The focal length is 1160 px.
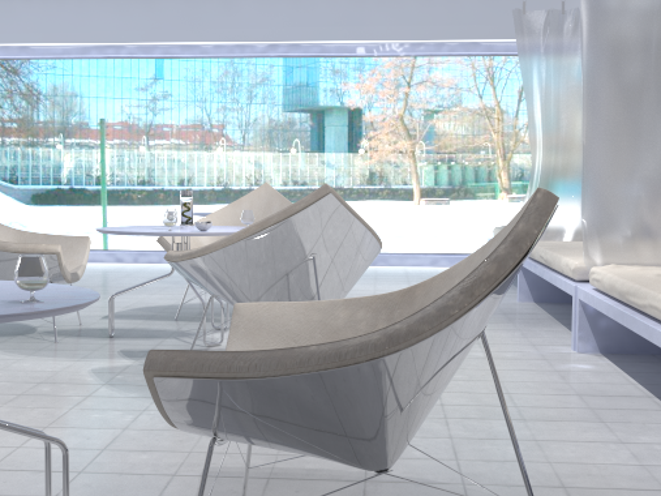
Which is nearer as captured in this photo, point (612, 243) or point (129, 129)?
point (612, 243)

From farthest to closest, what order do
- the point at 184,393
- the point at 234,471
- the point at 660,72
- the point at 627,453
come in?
1. the point at 660,72
2. the point at 627,453
3. the point at 234,471
4. the point at 184,393

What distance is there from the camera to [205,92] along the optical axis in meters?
12.1

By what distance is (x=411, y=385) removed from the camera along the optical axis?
209 centimetres

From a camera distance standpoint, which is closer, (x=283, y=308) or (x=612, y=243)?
(x=283, y=308)

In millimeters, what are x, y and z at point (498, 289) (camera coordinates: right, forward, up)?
(308, 2151, -76)

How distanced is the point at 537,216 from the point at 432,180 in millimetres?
9858

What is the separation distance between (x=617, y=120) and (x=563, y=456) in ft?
7.84

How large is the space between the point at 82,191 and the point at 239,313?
979cm

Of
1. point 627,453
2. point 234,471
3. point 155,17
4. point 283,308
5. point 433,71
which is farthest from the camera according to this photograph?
point 433,71

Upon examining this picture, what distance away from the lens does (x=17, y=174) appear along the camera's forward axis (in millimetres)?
12280

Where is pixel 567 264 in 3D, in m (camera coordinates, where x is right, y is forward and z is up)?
(1.13, 5.62, -0.08)

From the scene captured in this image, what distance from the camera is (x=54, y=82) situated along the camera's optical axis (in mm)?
12206

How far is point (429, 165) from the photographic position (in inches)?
476

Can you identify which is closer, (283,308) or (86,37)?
(283,308)

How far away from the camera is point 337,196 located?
4526mm

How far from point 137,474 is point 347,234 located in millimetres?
1875

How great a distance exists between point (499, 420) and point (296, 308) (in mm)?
1204

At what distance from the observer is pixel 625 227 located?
531 cm

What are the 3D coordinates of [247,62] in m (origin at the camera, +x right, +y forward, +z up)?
(-0.88, 12.11, 1.94)

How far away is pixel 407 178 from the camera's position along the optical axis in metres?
12.1

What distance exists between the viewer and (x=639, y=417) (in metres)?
3.87

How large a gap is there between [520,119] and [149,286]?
5.18 meters
